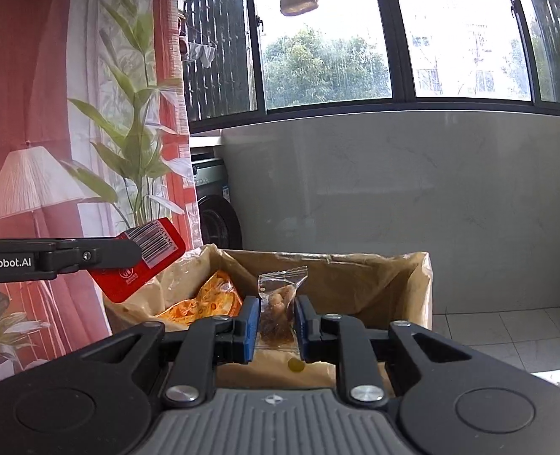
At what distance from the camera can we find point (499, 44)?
3.582 feet

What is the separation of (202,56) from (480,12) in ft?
5.010

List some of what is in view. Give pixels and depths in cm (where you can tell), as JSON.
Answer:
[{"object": "grey wall", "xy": [403, 201], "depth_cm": 134.3}, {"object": "red packet", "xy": [142, 268]}, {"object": "orange snack bag", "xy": [205, 304], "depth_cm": 37.8}, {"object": "open cardboard box", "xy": [361, 272], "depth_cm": 35.1}, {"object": "plant", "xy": [137, 137], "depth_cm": 69.4}]

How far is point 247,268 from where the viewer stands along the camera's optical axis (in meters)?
0.422

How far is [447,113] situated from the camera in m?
1.173

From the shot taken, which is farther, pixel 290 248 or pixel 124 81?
pixel 290 248

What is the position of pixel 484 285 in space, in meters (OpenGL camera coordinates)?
(1.008, -0.283, -1.292)

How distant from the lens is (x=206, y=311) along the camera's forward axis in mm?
362

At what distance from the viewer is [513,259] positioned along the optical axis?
1.208 metres

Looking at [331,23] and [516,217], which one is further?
[331,23]

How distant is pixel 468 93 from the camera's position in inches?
48.57

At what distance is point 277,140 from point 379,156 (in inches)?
19.10

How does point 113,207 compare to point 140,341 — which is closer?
point 140,341

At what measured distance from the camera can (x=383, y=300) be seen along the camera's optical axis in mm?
326

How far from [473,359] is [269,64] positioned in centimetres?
171.0

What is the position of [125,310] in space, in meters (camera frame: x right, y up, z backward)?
(-0.144, -0.078, -0.261)

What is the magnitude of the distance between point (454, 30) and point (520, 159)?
709mm

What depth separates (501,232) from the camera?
3.964 feet
